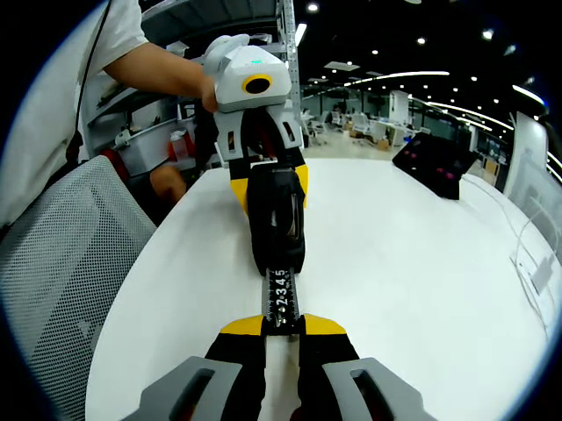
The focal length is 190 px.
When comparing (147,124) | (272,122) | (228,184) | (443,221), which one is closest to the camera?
(272,122)

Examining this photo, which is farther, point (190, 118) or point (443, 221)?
point (190, 118)

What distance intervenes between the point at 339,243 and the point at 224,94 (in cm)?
19.2

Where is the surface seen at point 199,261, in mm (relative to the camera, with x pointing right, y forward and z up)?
(-91, 185, -41)

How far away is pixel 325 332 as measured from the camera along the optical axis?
0.082m

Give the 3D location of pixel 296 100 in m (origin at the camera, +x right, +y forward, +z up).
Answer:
(0.060, 0.731, 0.580)

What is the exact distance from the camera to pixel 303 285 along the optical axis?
15.6cm

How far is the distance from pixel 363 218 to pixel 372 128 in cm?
423.0

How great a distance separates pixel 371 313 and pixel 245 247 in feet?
0.474

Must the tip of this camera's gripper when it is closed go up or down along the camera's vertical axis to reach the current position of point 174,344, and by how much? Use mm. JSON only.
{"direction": "down", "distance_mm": 34}

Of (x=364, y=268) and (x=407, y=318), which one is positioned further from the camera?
(x=364, y=268)

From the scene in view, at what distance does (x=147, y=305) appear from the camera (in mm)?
133

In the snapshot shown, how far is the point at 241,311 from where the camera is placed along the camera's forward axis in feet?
0.449

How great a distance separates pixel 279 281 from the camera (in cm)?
14.4

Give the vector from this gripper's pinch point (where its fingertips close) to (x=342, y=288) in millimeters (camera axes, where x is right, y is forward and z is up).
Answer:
(48, 24, 5)

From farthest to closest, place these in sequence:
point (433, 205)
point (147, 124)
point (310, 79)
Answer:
1. point (310, 79)
2. point (147, 124)
3. point (433, 205)

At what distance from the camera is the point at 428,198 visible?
0.282m

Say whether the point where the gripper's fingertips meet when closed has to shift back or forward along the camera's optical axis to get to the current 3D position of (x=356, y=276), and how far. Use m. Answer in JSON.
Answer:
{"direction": "forward", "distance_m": 0.034}

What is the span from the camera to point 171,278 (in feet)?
0.540

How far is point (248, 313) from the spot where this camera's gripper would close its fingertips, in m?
0.036

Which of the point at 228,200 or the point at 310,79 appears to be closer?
the point at 228,200

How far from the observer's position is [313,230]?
0.727ft

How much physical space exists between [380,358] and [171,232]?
0.925 feet

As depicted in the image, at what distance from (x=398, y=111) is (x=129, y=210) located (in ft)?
19.432

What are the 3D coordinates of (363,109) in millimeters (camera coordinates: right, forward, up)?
(2385, 4368, 3411)

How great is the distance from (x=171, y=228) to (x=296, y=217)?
20.2 cm

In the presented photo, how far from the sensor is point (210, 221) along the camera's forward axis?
251 millimetres
